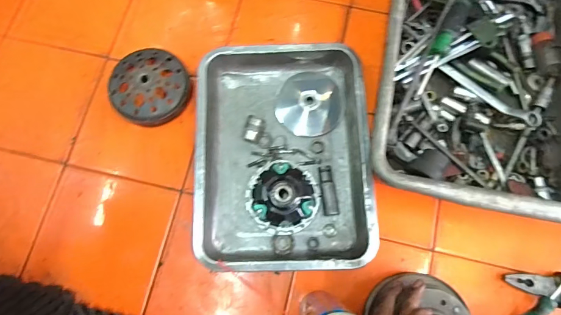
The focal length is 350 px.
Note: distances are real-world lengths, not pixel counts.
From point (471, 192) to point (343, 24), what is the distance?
1.271 ft

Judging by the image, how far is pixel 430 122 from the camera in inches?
22.11

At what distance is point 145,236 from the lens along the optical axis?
0.57 m

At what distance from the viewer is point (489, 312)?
521 millimetres

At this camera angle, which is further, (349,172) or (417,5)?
(417,5)

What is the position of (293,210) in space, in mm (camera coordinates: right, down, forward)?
(19, 77, 516)

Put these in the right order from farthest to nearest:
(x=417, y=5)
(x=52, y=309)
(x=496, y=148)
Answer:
1. (x=417, y=5)
2. (x=496, y=148)
3. (x=52, y=309)

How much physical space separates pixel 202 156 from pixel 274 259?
19.0 cm

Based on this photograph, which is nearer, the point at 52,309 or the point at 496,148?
the point at 52,309

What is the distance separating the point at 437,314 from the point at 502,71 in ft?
1.36

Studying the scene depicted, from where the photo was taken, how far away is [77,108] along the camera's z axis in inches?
24.89

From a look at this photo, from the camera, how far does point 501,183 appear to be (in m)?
0.53

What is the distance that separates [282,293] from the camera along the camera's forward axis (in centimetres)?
53.2

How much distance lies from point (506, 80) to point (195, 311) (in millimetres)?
609

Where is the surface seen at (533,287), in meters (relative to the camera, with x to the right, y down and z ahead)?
(0.363, 0.187, 0.507)

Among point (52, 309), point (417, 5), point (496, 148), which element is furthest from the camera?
point (417, 5)

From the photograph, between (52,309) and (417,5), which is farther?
(417,5)

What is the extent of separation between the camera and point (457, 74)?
58.5cm

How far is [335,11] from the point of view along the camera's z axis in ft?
2.16

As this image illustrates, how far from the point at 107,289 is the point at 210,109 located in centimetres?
32.2

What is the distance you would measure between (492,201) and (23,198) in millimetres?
689

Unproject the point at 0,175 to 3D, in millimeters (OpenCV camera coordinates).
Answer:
(-438, 28, 555)

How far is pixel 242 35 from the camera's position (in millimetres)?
639
